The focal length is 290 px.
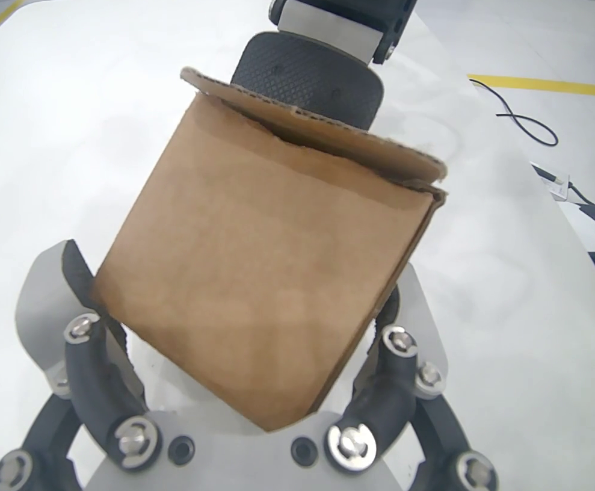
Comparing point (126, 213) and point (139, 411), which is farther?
point (126, 213)

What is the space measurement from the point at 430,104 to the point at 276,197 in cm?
28.3

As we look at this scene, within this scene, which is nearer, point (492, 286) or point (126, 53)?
point (492, 286)

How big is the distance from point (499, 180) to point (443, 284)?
0.407 feet

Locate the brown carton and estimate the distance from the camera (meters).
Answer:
(265, 263), 0.088 meters

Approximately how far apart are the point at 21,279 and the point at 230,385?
16.7 cm

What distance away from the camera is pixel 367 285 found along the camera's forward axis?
8.7 centimetres

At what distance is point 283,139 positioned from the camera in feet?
0.306

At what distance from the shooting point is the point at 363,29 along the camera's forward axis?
12.3 centimetres

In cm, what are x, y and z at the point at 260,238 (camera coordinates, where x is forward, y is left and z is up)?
(8.9, 1.1, 0.2)

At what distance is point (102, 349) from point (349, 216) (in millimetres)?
77

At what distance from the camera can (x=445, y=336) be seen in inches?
7.03

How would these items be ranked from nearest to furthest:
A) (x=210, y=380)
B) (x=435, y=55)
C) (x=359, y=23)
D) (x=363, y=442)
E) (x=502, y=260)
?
(x=363, y=442), (x=210, y=380), (x=359, y=23), (x=502, y=260), (x=435, y=55)

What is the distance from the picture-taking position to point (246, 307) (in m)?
0.087

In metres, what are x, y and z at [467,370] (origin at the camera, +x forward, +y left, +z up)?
(0.170, -0.093, -0.069)

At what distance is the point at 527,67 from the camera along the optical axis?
1620 mm

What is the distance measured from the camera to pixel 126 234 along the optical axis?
0.090 metres

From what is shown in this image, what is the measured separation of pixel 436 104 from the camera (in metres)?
0.307
